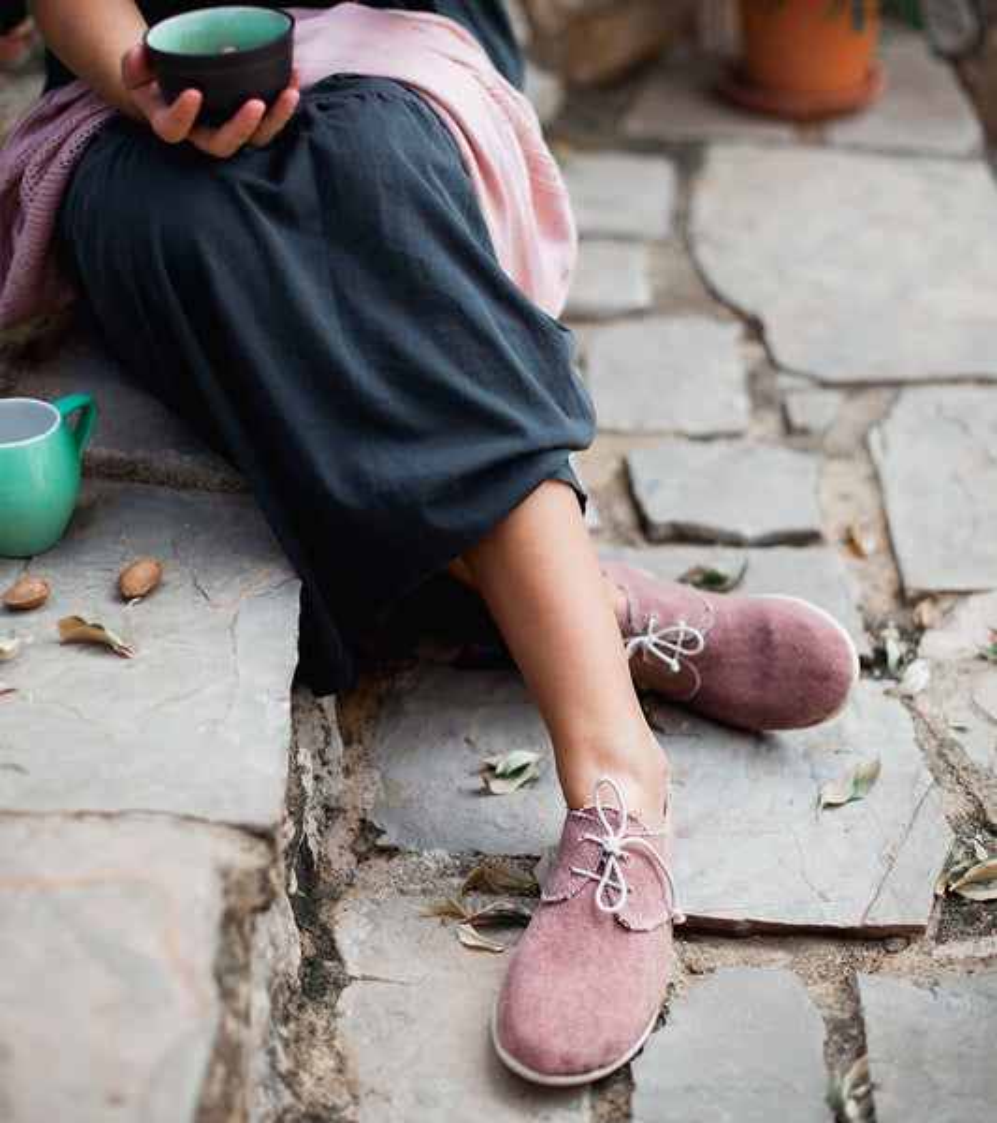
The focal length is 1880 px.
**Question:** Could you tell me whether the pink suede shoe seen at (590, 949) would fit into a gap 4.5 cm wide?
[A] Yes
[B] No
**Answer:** B

